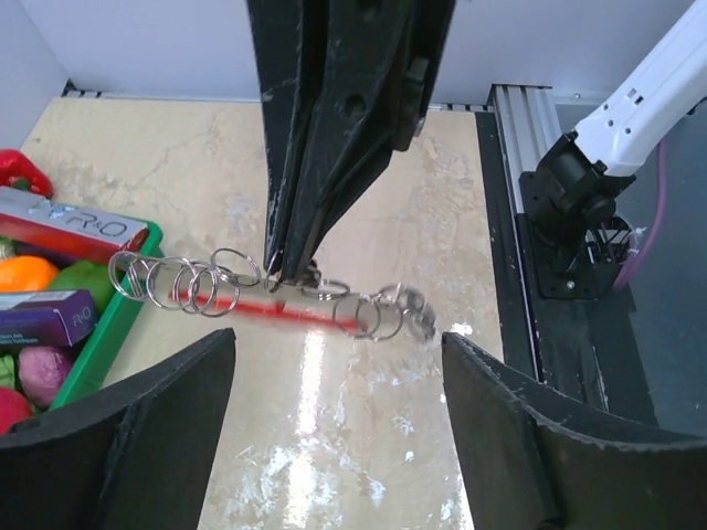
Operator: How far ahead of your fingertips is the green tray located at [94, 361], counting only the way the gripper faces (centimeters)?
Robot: 14.5 centimeters
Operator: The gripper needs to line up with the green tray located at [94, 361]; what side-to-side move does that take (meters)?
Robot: left 0.268 meters
